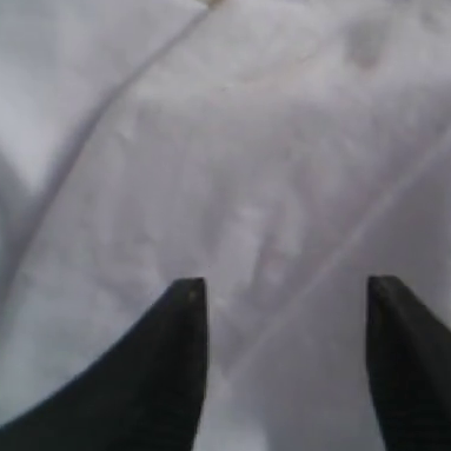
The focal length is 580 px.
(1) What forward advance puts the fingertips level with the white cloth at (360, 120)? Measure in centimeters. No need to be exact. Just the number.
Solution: 11
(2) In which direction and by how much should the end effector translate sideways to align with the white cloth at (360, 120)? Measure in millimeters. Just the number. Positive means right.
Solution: +28
